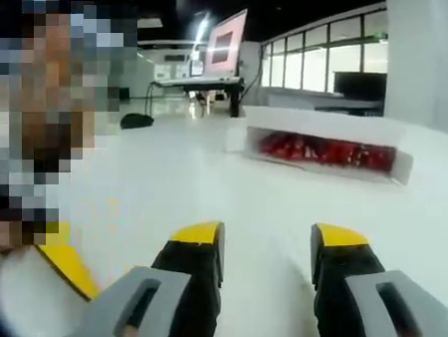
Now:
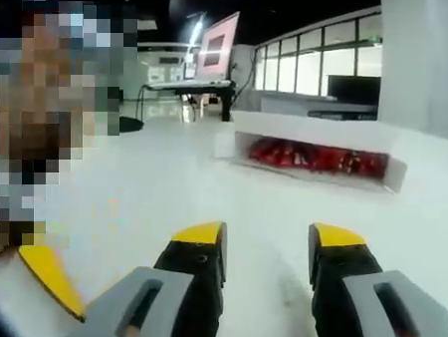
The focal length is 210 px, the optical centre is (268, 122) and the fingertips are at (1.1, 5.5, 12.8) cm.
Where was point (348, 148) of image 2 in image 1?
[357, 142]
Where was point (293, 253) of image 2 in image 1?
[297, 248]
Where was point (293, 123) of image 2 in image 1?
[299, 118]
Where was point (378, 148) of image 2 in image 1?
[386, 141]
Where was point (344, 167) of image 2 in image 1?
[353, 160]
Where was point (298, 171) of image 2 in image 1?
[308, 164]
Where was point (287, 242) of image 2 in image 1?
[291, 237]
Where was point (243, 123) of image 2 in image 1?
[254, 117]
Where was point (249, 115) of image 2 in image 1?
[260, 109]
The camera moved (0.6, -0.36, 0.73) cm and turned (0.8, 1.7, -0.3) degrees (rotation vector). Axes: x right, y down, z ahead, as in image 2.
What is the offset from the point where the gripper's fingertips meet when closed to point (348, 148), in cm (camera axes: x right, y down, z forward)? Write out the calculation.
In image 1: (357, 142)
Lens distortion: small
Corrected for the turn = (357, 142) rotated by (-0.8, -1.7, 0.3) degrees = (350, 145)
Shift in y = 145 − 148 = -3 px, too small to triangulate
Depth ≈ 27.8 cm
Right of the camera ≈ 11.3 cm
Down from the camera ≈ 3.6 cm
From the fingertips = (right, down, depth) − fingertips = (11.3, 3.6, 27.8) − (1.1, 5.5, 12.8) = (10.2, -1.9, 15.0) cm
Between the fingers? no
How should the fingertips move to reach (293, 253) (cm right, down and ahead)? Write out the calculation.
In image 1: (297, 248)
Lens distortion: too large to triangulate
Depth ≈ 14.2 cm
Right of the camera ≈ 2.0 cm
Down from the camera ≈ 10.4 cm
From the fingertips = (right, down, depth) − fingertips = (2.0, 10.4, 14.2) − (1.1, 5.5, 12.8) = (0.9, 4.9, 1.4) cm
Between the fingers? no
